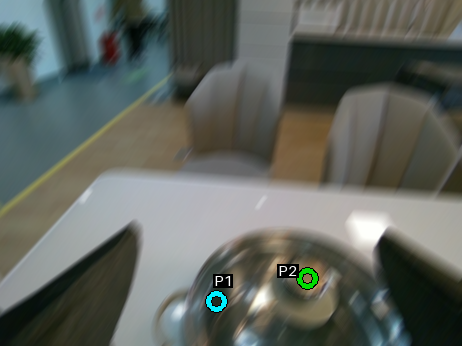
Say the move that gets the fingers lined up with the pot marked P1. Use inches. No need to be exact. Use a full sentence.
The sideways and vertical offset from the gripper's axis to the pot marked P1 is 1 in left and 10 in down.
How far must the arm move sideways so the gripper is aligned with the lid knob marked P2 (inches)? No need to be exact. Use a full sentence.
In the left-right direction, the lid knob marked P2 is displaced from the claw by 3 in right.
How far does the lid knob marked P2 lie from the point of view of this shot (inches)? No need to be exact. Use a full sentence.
In this image, the depth of the lid knob marked P2 is roughly 11 in.
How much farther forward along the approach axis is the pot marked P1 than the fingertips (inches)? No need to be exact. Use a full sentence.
The forward offset of the pot marked P1 from the gripper's fingertips along the approach axis is 6 in.
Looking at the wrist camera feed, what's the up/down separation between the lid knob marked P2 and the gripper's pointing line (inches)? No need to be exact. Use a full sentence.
In the gripper's frame, the lid knob marked P2 sits relative to its pointing line, up or down, at 6 in down.
